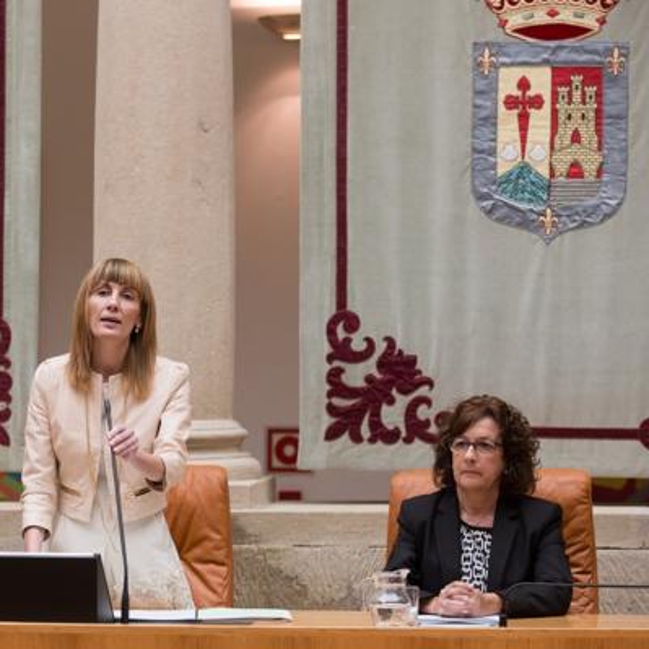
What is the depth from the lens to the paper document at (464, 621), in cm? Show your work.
Opposite edges: (416, 620), (502, 621)
True size across the view ≈ 17.8 cm
Apparent size = sqrt((502 - 416)^2 + (621 - 620)^2) = 86 px
Focal length ≈ 3480 px
Depth = focal length * true size / apparent size = 3480 * 17.8 / 86 = 720.3 cm
